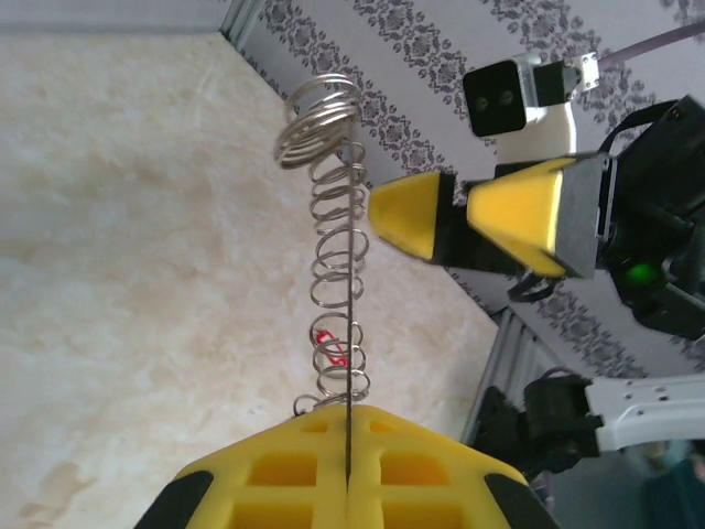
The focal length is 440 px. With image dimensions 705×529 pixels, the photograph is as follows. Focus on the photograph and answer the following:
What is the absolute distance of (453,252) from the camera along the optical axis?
28.6 centimetres

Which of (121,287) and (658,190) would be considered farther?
(121,287)

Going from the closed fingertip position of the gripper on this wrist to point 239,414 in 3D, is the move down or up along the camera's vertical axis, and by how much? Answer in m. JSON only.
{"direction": "down", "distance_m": 0.099}

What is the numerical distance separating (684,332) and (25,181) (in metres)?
0.560

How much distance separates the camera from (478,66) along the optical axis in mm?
663

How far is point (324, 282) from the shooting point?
0.557 meters

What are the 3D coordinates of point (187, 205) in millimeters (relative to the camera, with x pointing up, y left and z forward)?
(72, 180, 495)

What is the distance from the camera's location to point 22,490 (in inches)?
10.99

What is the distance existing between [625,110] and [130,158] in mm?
648

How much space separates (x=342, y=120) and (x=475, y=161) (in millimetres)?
670

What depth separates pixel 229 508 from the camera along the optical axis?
58 mm

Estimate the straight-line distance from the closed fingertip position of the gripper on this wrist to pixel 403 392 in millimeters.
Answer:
455

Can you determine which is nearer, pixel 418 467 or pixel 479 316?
pixel 418 467

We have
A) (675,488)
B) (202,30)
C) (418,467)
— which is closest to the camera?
(418,467)

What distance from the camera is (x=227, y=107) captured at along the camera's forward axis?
646 mm

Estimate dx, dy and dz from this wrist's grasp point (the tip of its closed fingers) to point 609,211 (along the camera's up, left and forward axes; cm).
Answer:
(6.3, -13.3, 12.3)

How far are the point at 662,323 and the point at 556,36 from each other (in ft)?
1.567

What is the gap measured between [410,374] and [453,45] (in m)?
0.501

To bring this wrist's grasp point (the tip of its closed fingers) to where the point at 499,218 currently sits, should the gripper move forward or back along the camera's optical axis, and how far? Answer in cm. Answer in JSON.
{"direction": "forward", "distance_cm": 9.2}

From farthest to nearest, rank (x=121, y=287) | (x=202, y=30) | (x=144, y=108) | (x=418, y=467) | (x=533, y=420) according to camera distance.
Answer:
(x=202, y=30)
(x=144, y=108)
(x=533, y=420)
(x=121, y=287)
(x=418, y=467)

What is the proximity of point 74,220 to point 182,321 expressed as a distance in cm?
13.8

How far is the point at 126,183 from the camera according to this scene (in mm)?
462

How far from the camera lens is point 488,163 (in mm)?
716

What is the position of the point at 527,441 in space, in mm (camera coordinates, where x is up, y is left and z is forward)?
(-196, -206, 487)

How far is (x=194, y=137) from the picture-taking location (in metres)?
0.567

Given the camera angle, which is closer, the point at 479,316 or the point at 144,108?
the point at 144,108

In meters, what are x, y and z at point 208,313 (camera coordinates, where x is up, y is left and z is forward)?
(-0.045, 0.136, 0.433)
